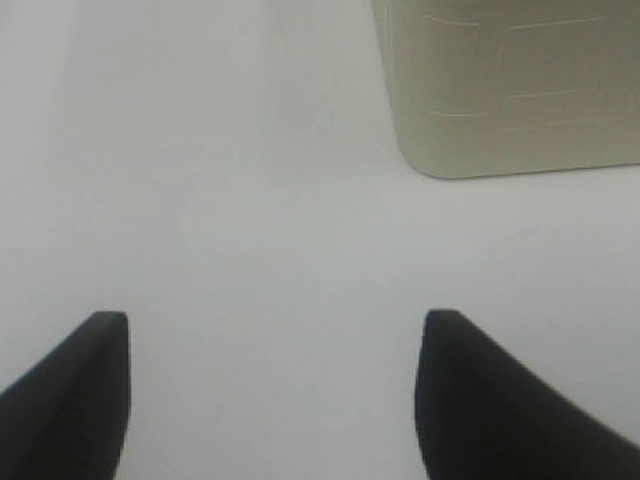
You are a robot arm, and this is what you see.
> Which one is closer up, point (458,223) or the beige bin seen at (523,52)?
The beige bin seen at (523,52)
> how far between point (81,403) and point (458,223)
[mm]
Approx. 311 mm
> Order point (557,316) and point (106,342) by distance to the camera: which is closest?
Point (106,342)
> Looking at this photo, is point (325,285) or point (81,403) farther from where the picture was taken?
Point (325,285)
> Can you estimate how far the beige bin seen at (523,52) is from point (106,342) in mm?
Approx. 269 mm
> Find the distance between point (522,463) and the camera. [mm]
Approx. 84 mm
